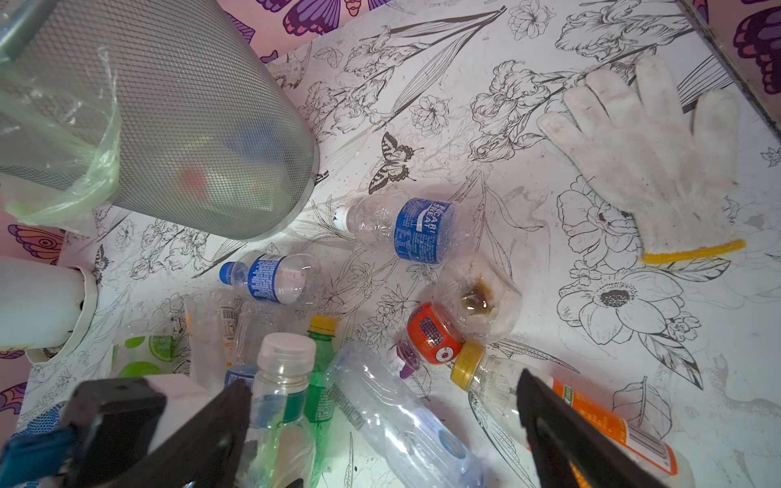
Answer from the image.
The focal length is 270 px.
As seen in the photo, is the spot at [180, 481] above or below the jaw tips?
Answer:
Below.
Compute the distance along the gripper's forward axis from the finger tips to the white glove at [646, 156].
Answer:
Around 22.5 centimetres.
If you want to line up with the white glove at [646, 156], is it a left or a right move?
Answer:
Right.
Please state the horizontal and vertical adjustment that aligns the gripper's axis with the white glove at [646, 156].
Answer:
Right by 26.7 centimetres, then up by 3.3 centimetres.
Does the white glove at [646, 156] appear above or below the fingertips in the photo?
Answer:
Above.
